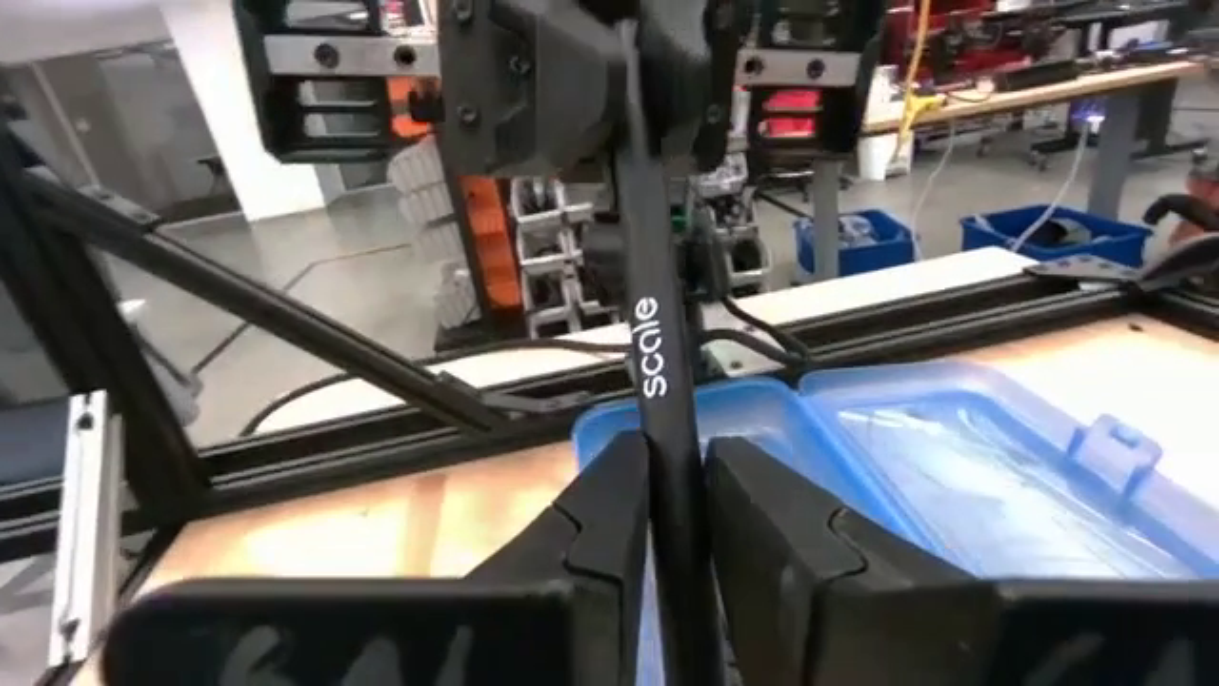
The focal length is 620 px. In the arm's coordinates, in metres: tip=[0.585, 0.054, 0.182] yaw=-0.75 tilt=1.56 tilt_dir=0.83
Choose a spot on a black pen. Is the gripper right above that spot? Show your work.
Black pen: pixel (648, 353)
Going straight down, the gripper lands at: (673, 451)
Gap right in the picture ≈ -0.001 m
Gap up in the picture ≈ 0.000 m
Picture right, in the arm's axes = (cos(yaw), sin(yaw)) = (cos(-0.75), sin(-0.75)) = (0.732, -0.682)
Picture up, in the arm's axes = (-sin(yaw), cos(yaw)) = (0.682, 0.732)
Move = gap right × picture right + gap up × picture up = -0.001 × (0.732, -0.682) + 0.000 × (0.682, 0.732) = (-0.001, 0.001) m
New position = tip + move = (0.585, 0.054) + (-0.001, 0.001) = (0.584, 0.055) m
Length of the move = √((-0.001)² + 0.001²) = 0.001 m
Lined up (within 0.02 m)? 0.001 < 0.02, so yes
